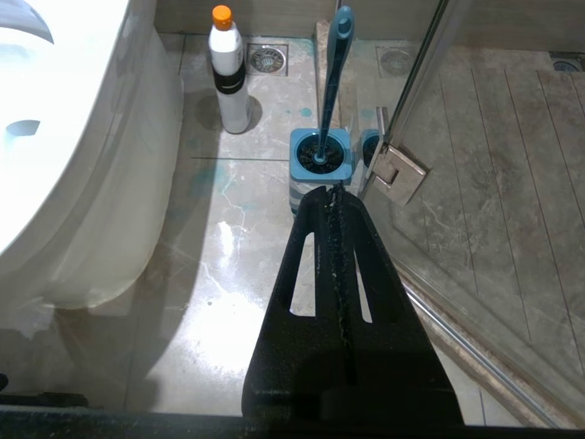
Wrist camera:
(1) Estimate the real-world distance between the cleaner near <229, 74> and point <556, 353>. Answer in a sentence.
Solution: distance from the cleaner near <229, 74> to point <556, 353> is roughly 73.3 cm
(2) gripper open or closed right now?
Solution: The gripper looks closed, with its two black fingers meeting at the tips.
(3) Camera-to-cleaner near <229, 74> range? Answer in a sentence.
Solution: From where the picture was taken, the cleaner near <229, 74> is about 68.1 cm away.
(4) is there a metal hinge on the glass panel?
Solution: Yes, there is.
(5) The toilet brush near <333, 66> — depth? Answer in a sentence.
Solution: The z-distance from the camera to the toilet brush near <333, 66> is 44.5 cm.
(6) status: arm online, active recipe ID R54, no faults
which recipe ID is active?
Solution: The active recipe ID is R54.
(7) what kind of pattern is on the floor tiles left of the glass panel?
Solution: They have a marble-like pattern with pale veins.
